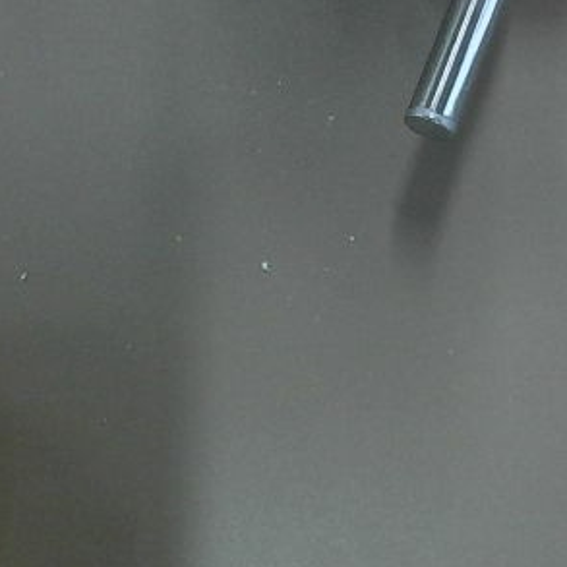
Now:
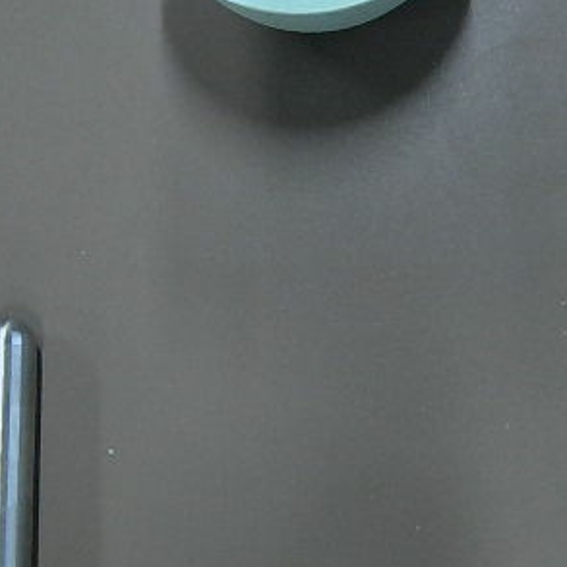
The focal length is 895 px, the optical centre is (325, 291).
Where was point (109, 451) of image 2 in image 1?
out of view
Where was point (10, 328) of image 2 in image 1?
out of view
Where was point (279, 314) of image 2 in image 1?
out of view
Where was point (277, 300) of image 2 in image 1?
out of view
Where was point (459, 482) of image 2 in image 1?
out of view
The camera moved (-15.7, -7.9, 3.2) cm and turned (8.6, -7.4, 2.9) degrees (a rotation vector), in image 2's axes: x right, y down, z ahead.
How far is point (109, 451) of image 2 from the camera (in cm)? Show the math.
Same point in image 1: out of view, so can't triangulate
Estimated depth: about 36.9 cm
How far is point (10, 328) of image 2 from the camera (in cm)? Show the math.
Same point in image 1: out of view, so can't triangulate
Estimated depth: about 36.5 cm
